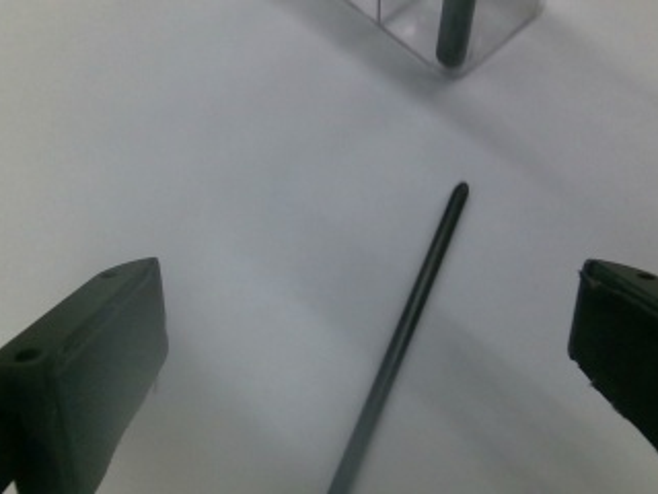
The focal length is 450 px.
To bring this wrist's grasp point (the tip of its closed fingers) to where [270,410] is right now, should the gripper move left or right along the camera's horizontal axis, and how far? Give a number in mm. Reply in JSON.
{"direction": "left", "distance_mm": 27}

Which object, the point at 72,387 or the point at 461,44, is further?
the point at 461,44

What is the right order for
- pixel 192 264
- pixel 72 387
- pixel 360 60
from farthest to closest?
pixel 360 60, pixel 192 264, pixel 72 387

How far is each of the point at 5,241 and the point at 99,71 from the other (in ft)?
0.278

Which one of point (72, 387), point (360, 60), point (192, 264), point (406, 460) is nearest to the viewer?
point (72, 387)

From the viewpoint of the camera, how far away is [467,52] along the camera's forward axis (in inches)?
6.80

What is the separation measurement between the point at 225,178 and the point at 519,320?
0.118 meters

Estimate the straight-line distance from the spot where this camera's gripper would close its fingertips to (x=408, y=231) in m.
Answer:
0.053

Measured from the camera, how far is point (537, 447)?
0.132 m

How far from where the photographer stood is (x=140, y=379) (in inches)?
3.20

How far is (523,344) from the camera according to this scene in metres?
0.142

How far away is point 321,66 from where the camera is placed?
0.187m

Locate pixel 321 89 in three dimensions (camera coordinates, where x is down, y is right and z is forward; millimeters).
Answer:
(-65, -3, 183)

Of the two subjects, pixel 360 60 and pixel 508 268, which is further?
pixel 360 60

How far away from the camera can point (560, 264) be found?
0.150 meters

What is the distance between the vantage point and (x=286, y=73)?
0.188m

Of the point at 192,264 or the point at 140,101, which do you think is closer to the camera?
the point at 192,264

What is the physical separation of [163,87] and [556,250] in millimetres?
169

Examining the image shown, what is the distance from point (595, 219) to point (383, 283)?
7.6cm

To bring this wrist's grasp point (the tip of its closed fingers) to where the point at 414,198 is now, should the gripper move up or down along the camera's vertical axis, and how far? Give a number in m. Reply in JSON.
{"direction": "up", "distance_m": 0.026}

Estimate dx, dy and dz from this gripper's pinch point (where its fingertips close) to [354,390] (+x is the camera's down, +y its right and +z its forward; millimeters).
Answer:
(37, 0, 30)

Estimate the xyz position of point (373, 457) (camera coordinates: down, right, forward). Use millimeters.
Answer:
(64, 13, 135)

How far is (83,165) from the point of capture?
182mm

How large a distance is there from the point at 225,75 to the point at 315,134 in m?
0.051

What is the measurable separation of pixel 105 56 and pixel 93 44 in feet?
0.036

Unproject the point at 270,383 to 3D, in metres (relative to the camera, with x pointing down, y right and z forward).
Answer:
(0.045, -0.019, 0.146)

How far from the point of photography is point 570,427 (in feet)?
0.436
